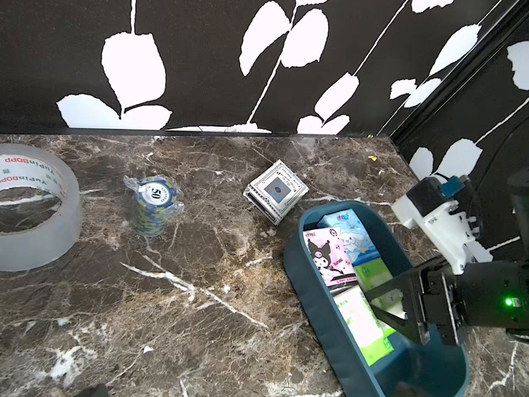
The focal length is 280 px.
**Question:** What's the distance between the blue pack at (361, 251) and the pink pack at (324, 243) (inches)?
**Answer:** 2.3 inches

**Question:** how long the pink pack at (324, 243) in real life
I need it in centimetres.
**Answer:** 7.2 centimetres

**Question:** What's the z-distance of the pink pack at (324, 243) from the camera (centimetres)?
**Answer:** 34.2 centimetres

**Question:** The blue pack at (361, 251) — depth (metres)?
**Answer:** 0.364 metres

